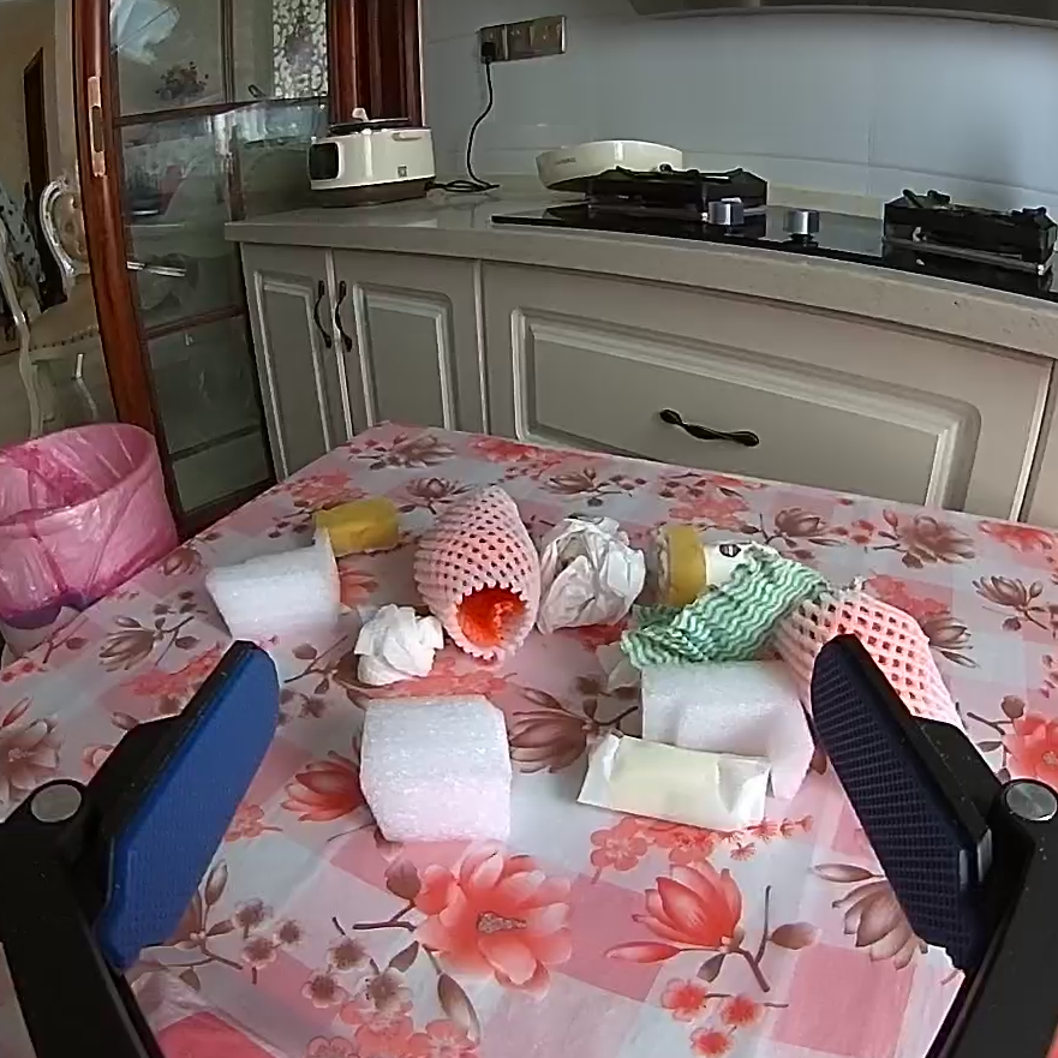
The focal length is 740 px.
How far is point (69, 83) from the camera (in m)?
3.70
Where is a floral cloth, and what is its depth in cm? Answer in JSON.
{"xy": [605, 1014], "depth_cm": 24.7}
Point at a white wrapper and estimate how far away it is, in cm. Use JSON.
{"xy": [712, 791], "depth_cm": 33.5}
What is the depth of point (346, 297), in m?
1.24
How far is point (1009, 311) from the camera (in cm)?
54.6
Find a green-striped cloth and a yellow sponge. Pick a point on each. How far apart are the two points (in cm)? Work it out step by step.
Green-striped cloth: at (733, 617), depth ≈ 38.3 cm
Yellow sponge: at (359, 525), depth ≈ 58.0 cm
Offset in the image plane ≈ 25.3 cm
Depth offset = 58.0 - 38.3 = 19.7 cm
Total distance = √(offset in the image plane² + depth offset²) = √(25.3² + 19.7²) = 32.1 cm
